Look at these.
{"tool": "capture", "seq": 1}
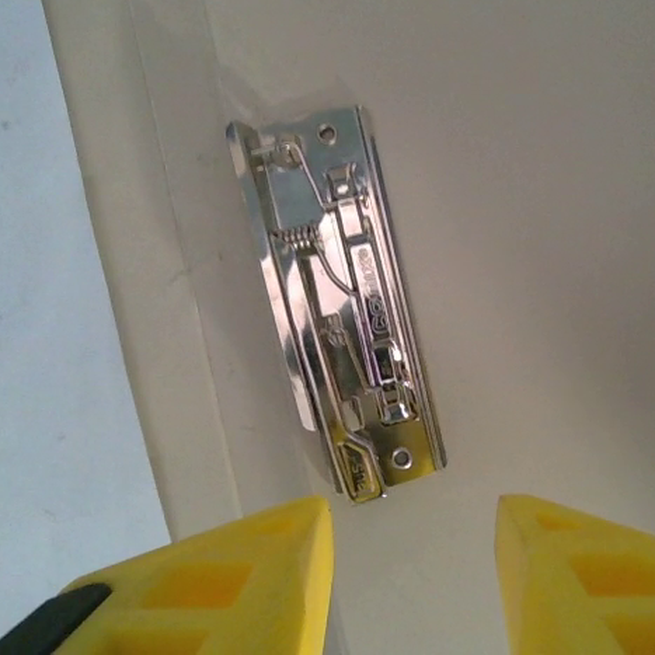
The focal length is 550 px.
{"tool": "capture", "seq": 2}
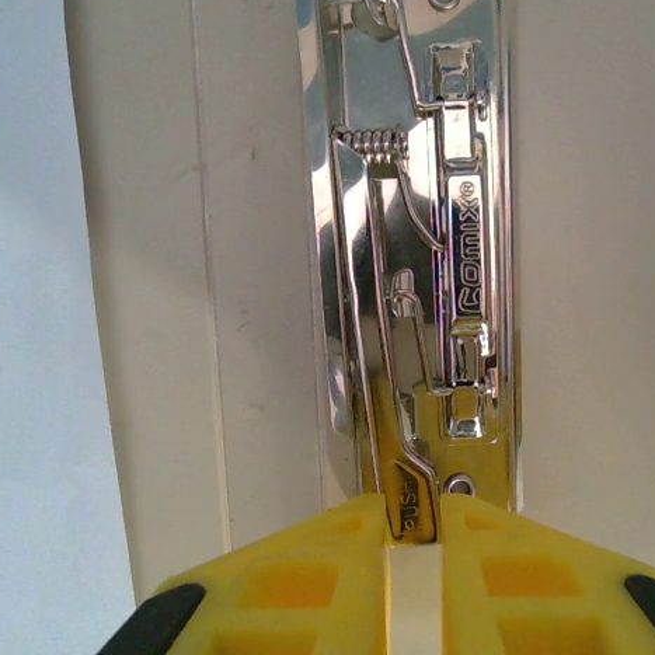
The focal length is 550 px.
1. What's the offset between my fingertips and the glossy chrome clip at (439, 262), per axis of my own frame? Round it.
0.00 m right, 0.04 m up and 0.02 m forward to reach the glossy chrome clip at (439, 262).
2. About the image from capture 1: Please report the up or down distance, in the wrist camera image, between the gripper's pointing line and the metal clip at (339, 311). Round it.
About 0.01 m up.
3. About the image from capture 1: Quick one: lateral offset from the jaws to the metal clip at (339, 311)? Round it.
Estimate: 0.02 m left.
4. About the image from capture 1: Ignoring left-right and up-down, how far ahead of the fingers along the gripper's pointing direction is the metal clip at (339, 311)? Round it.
Estimated 0.06 m.
